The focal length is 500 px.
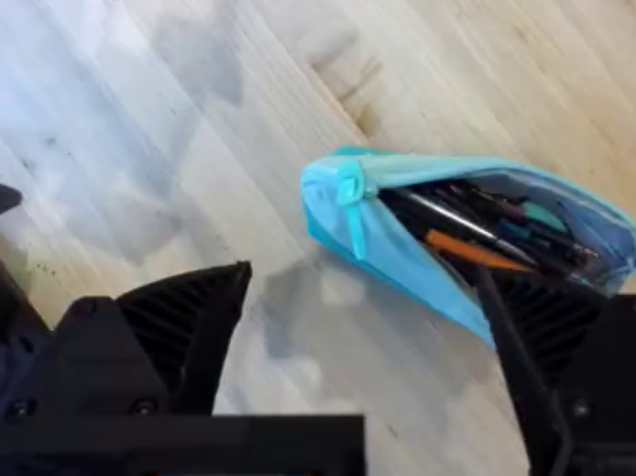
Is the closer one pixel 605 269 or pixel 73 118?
pixel 605 269

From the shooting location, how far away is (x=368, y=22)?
1.290 feet

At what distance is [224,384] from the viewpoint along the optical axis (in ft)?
1.314

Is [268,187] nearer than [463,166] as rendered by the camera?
No

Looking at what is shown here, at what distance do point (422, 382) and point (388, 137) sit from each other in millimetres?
192

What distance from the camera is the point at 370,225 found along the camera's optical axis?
29.9 cm

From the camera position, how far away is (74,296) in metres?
0.412

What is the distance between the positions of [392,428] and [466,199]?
18.5 cm

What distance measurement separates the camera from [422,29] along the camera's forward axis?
15.32 inches

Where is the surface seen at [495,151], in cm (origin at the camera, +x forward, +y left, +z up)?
(38.2, -13.8, 6.8)

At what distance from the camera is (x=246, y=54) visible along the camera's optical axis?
402mm

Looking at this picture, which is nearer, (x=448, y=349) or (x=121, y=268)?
(x=448, y=349)

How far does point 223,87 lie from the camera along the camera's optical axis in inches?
15.88

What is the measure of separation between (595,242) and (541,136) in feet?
0.325

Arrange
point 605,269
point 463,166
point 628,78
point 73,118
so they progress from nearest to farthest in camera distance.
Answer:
point 463,166 < point 605,269 < point 628,78 < point 73,118

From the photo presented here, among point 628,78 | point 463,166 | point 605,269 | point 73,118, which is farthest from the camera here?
point 73,118

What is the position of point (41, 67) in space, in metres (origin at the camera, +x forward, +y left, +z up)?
(0.417, 0.219, 0.136)

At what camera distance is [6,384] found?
40.4 cm

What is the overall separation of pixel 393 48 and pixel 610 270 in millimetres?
231

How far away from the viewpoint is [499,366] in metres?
0.380

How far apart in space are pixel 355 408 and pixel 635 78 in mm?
338

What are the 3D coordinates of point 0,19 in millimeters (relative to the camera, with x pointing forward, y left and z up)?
(421, 253, 176)

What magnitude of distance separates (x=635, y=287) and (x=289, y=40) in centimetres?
33.2
